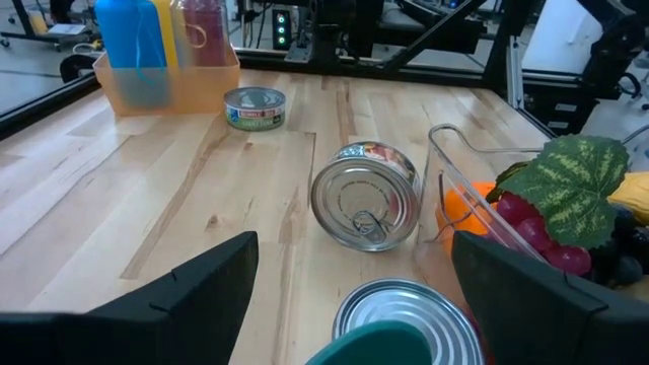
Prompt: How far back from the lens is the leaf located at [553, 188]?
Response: About 0.156m.

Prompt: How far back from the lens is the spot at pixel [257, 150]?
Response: About 0.406m.

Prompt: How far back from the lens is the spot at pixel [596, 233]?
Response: About 0.156m.

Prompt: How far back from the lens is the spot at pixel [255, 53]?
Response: About 0.711m.

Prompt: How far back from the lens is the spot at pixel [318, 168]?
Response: About 0.381m.

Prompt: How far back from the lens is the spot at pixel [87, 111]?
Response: About 0.464m.

